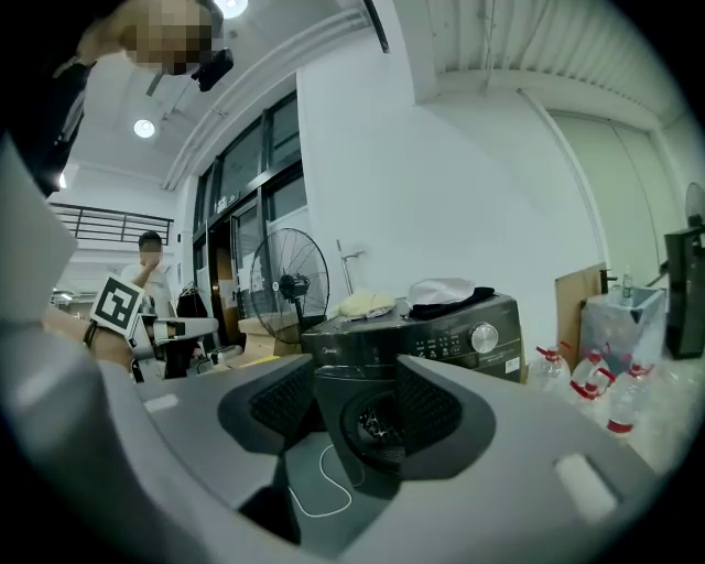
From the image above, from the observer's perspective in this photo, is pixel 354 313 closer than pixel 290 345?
Yes

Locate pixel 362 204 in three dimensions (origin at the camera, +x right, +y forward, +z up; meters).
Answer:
(0.076, 1.183, 0.532)

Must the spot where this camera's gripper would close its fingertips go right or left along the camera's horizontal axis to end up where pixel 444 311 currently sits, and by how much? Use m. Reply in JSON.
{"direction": "right", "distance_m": 0.227}

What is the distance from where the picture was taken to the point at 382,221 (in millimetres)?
1134

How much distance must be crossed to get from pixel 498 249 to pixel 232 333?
3.635 m

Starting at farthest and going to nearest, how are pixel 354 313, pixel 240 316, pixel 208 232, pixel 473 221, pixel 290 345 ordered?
1. pixel 208 232
2. pixel 240 316
3. pixel 290 345
4. pixel 473 221
5. pixel 354 313

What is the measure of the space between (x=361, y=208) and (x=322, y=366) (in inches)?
42.26

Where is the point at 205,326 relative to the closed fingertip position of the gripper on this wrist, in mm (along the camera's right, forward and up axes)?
(-215, 91, -24)

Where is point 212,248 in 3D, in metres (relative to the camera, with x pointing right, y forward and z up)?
(-2.587, 2.513, 0.503)

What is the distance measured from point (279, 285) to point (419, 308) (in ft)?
3.096

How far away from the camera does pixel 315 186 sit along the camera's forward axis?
4.370 ft

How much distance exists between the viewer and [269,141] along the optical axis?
211.2 centimetres

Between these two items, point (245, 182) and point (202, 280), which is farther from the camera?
point (202, 280)

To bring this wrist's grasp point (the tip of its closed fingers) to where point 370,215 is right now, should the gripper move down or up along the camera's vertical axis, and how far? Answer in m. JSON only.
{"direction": "up", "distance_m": 0.491}

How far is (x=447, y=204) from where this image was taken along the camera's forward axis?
3.177ft

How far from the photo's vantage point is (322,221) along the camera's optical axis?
4.282 ft

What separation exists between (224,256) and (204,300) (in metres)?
0.967

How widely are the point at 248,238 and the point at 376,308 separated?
232.7 centimetres

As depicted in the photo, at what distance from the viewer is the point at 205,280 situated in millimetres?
2627

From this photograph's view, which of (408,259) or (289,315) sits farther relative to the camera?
(289,315)

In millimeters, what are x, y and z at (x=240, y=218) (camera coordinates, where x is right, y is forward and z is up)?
(-1742, 2236, 889)

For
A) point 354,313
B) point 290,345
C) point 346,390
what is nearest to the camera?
point 346,390

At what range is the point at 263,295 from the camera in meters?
1.959

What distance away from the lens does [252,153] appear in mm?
2260

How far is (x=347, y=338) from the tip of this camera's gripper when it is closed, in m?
0.327

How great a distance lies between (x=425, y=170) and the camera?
1.008 m

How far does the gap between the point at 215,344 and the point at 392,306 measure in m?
3.525
